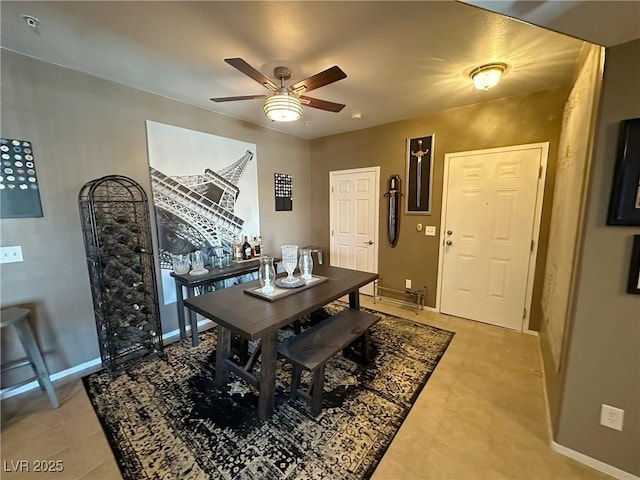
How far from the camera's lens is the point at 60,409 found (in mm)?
1855

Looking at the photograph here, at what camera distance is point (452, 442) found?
5.21ft

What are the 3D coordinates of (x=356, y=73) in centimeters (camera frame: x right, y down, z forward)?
(31, -142, 219)

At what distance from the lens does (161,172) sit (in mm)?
2654

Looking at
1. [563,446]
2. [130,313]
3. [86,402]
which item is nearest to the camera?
[563,446]

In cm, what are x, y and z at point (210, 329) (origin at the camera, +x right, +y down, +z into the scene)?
(-132, 108, 310)

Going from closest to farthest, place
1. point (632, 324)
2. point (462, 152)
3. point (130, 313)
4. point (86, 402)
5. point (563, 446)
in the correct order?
point (632, 324), point (563, 446), point (86, 402), point (130, 313), point (462, 152)

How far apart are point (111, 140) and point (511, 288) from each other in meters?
4.36

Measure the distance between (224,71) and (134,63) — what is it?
0.68m

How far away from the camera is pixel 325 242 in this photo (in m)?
4.51

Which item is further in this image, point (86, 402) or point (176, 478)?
point (86, 402)

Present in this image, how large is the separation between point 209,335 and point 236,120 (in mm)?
2651

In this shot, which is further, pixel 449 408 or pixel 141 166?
pixel 141 166

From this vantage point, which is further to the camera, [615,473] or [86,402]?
[86,402]

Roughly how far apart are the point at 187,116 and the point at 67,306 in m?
2.14

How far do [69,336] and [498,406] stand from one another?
11.5ft

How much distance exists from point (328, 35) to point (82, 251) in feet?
8.63

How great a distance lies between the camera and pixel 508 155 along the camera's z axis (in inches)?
110

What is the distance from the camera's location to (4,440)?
1.61 metres

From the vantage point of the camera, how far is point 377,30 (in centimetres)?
165

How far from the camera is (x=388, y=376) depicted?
219cm

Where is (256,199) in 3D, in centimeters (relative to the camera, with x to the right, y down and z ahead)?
(-89, -57, 359)

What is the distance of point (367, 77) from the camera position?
2.26 metres
